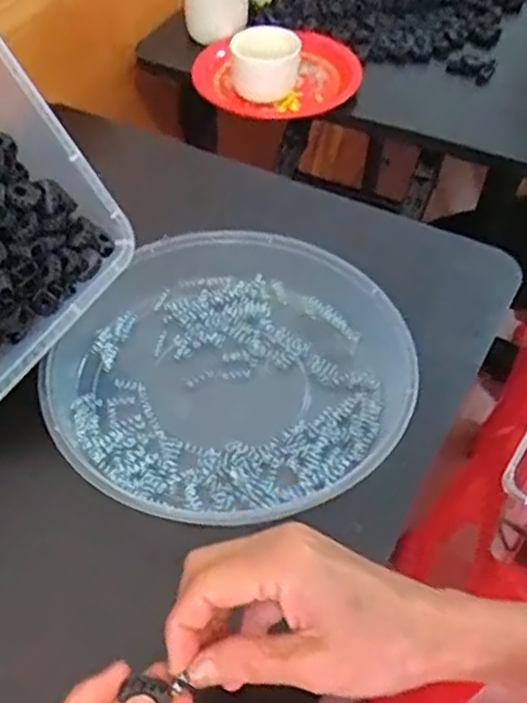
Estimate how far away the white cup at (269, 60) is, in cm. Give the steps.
Edge pixels: (265, 25), (265, 104)
True size ~ 7.8 cm
Apparent size = 104 - 25 = 79 px
Focal length ~ 700 px
Depth = focal length * true size / apparent size = 700 * 7.8 / 79 = 69.1 cm
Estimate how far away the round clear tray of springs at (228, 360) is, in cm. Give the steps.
Edge pixels: (38, 377), (418, 377)
True size ~ 25.3 cm
Apparent size = 418 - 38 = 380 px
Depth = focal length * true size / apparent size = 700 * 25.3 / 380 = 46.6 cm
